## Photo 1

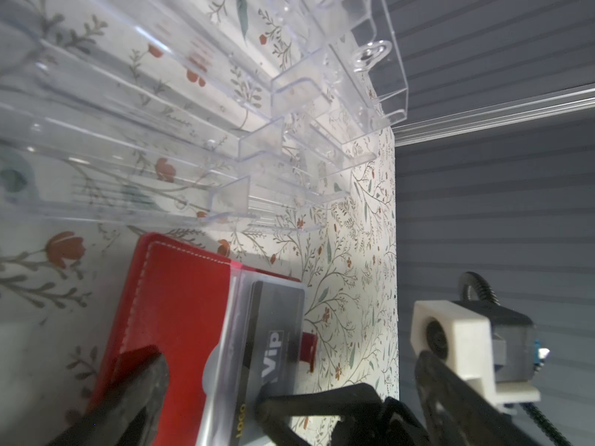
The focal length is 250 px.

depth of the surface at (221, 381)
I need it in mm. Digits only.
121
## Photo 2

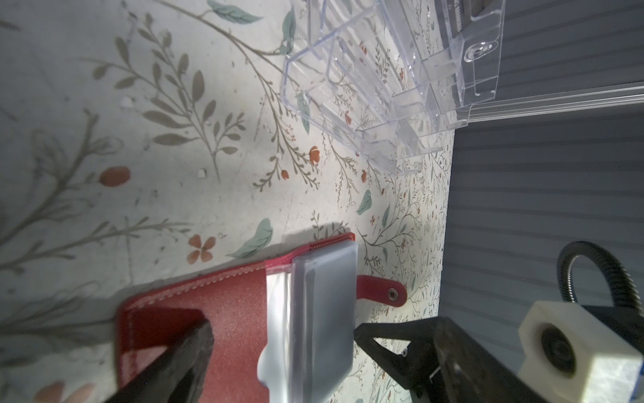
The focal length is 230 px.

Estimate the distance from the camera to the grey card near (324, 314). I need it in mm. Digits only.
139
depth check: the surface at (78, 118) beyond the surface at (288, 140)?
No.
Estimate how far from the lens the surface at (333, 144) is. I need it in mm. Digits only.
171
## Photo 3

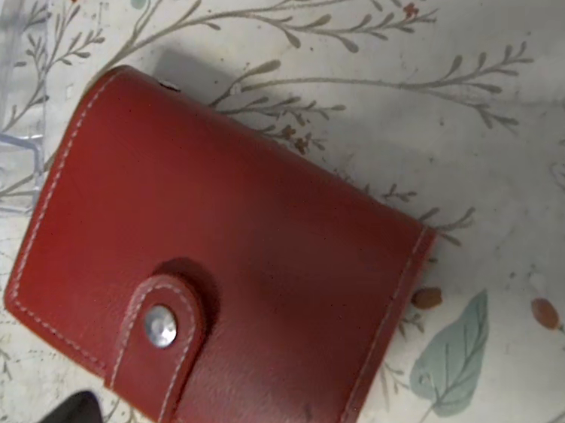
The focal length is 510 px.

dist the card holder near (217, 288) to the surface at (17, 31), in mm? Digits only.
126
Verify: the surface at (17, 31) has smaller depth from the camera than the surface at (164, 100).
No.
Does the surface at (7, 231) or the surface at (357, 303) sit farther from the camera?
surface at (7, 231)
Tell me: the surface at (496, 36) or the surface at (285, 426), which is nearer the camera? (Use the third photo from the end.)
surface at (285, 426)
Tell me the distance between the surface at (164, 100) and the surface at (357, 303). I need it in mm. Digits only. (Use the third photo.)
74
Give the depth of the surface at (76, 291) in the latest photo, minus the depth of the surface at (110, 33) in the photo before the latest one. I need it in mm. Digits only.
77
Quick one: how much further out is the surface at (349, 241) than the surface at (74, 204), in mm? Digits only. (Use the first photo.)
262
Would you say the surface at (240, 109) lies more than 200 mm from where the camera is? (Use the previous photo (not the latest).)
No.
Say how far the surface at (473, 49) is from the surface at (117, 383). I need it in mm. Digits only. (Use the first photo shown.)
637
